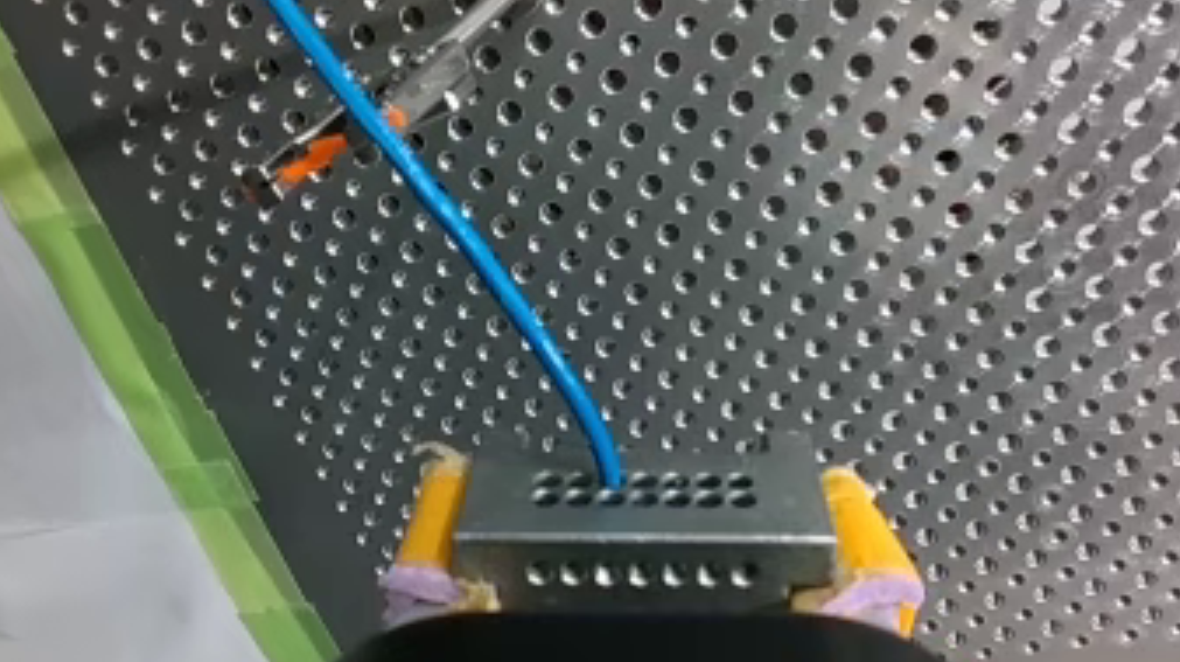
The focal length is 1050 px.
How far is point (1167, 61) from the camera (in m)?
0.33
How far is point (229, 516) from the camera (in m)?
0.50
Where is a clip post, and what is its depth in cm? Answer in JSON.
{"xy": [407, 85], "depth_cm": 22.8}
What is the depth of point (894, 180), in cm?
36.8
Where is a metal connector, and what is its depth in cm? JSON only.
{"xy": [709, 555], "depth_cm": 11.1}
